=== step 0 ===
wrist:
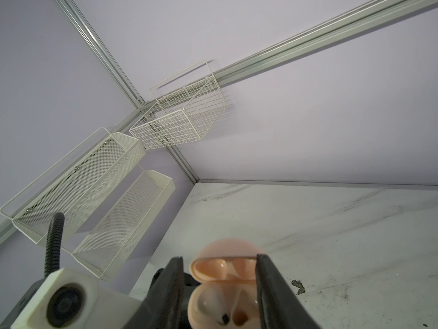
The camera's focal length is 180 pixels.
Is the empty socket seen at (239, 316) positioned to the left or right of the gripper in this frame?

right

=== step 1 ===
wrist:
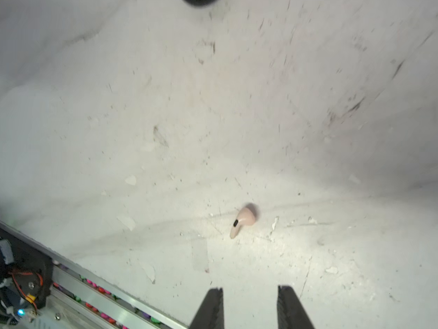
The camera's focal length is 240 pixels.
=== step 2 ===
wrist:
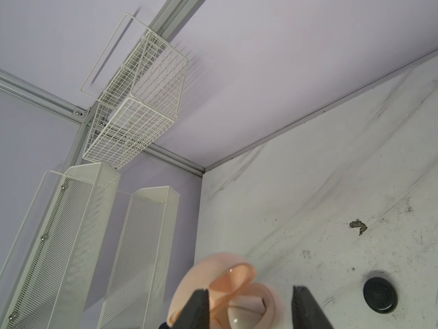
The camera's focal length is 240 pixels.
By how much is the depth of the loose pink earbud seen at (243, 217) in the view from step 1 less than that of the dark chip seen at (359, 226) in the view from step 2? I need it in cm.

23.8 centimetres

